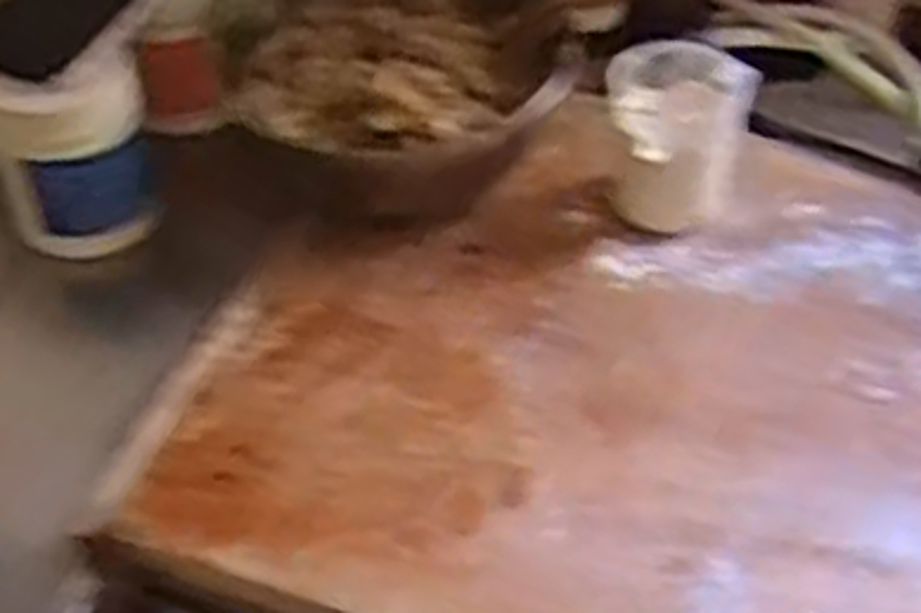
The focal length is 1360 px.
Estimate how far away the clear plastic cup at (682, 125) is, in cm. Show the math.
Opposite edges: (682, 39), (682, 235)
Real size ≈ 12.2 cm
Size in the image = 235 - 39 = 196 px
Distance = focal length · real size / size in the image = 1360 · 12.2 / 196 = 84.7 cm
